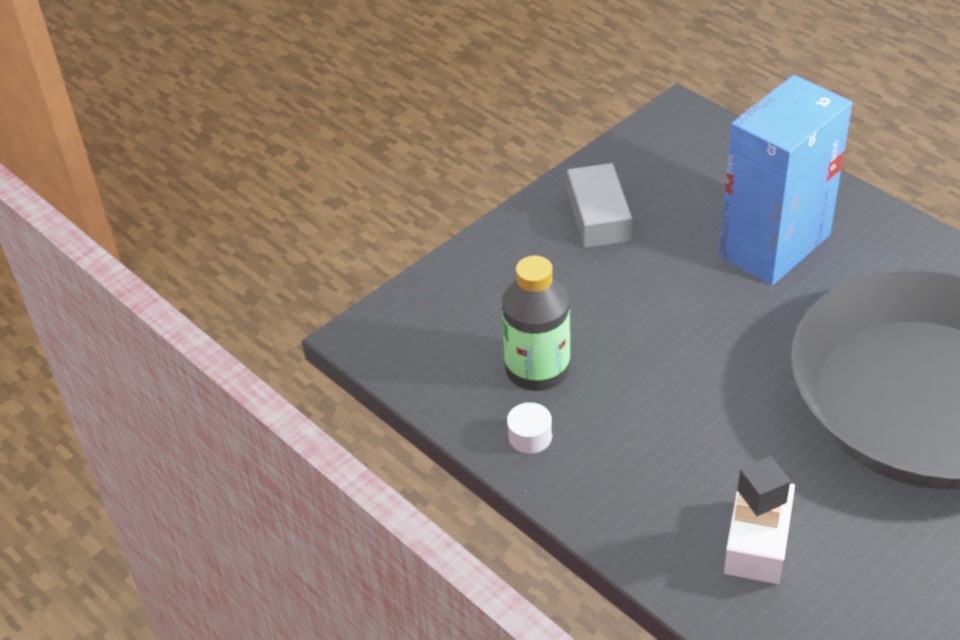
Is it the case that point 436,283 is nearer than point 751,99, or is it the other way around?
point 436,283

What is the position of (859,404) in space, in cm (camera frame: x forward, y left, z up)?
(124.4, -33.0, -7.3)

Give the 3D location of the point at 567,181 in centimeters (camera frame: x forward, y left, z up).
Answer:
(145.2, -8.9, 14.0)

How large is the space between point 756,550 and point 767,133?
37.7 centimetres

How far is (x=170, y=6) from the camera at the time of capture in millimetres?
3439

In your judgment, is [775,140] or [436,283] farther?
[436,283]

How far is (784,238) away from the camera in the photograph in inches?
52.07

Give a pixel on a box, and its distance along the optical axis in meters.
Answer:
[783,178], 1.264 meters

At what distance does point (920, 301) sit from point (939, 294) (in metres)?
0.018

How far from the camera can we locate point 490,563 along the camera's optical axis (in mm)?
2275

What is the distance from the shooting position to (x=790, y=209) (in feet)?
4.266

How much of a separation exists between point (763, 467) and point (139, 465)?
1.573 ft

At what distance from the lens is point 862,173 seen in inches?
113.62

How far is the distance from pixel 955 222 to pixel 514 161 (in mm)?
882

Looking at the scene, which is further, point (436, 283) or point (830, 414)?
point (436, 283)

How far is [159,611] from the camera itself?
134.8cm

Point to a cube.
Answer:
(764, 486)

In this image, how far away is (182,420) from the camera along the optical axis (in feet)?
3.112

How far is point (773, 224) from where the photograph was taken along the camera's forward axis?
4.287 feet
